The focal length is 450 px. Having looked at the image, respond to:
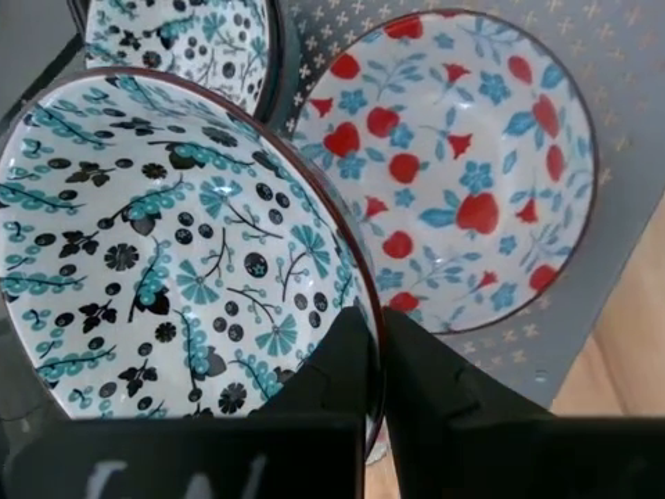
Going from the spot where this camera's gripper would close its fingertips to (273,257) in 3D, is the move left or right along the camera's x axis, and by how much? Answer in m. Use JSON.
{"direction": "left", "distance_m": 0.030}

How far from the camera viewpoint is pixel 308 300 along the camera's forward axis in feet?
0.473

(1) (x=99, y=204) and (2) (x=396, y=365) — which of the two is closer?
(2) (x=396, y=365)

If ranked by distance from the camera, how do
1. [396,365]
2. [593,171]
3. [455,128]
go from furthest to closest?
[455,128], [593,171], [396,365]

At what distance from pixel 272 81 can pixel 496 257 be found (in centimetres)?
13.3

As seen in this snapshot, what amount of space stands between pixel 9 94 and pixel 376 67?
277.6cm

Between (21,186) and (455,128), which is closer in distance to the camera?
(21,186)

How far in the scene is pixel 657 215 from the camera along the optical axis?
0.312 meters

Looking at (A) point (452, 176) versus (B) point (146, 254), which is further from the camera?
(A) point (452, 176)

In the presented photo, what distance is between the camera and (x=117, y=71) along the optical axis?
105mm

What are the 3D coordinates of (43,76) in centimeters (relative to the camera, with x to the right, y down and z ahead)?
(-136.9, -81.8, 211.9)

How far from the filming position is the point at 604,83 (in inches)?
7.67

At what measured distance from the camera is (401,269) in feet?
0.689

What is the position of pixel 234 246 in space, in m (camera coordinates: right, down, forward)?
(-0.034, -0.001, 0.155)

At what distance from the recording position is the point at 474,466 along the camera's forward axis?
0.167 feet

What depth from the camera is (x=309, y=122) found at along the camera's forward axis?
0.635ft

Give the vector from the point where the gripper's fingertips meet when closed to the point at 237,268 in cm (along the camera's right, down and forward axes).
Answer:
(-4.4, -1.4, 4.7)

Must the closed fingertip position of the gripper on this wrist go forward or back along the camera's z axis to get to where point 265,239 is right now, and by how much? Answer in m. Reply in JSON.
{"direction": "forward", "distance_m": 0.040}

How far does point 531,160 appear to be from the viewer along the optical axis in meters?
0.181

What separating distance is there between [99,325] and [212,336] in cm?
3.8

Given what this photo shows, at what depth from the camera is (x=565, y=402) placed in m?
0.360

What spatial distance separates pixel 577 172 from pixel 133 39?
236mm

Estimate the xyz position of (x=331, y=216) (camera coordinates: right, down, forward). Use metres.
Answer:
(0.000, -0.007, 0.090)

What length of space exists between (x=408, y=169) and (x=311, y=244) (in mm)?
97

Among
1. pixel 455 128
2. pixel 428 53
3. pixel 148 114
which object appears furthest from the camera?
pixel 455 128

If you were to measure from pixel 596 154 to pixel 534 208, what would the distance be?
3.8cm

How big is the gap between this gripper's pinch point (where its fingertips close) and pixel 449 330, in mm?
77
